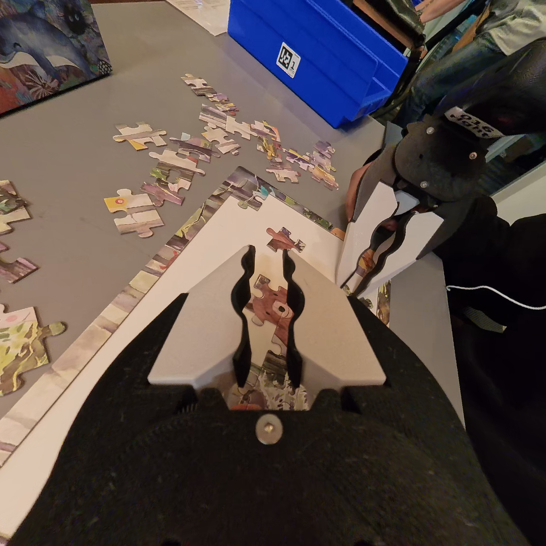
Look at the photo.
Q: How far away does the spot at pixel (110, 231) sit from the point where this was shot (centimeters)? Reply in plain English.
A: From the lens, the spot at pixel (110, 231) is about 16.5 centimeters away.
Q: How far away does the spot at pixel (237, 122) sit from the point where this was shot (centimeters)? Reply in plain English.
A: From the lens, the spot at pixel (237, 122) is about 29.6 centimeters away.
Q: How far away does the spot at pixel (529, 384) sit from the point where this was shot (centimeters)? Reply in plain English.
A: From the lens, the spot at pixel (529, 384) is about 21.2 centimeters away.
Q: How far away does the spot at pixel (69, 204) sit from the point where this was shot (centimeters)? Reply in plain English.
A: From the lens, the spot at pixel (69, 204) is about 16.2 centimeters away.
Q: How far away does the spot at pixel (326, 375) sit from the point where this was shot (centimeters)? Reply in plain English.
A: From the lens, the spot at pixel (326, 375) is about 6.6 centimeters away.
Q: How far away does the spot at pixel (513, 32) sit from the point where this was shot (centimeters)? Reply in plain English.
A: From the lens, the spot at pixel (513, 32) is about 97.6 centimeters away.
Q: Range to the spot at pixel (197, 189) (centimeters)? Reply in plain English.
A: Along the camera's viewing axis, the spot at pixel (197, 189) is 21.6 centimeters out.
